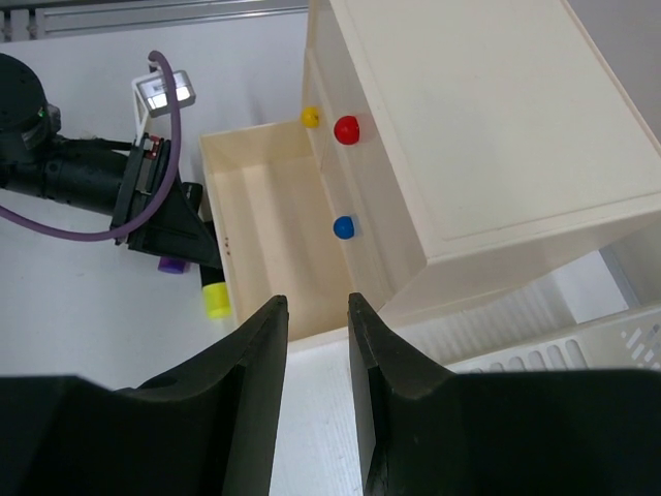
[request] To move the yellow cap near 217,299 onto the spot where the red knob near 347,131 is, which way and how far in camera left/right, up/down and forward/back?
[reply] right: 123 mm, then up: 125 mm, then back: 136 mm
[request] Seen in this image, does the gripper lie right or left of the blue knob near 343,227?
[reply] left
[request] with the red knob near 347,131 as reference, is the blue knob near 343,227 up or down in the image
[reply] down
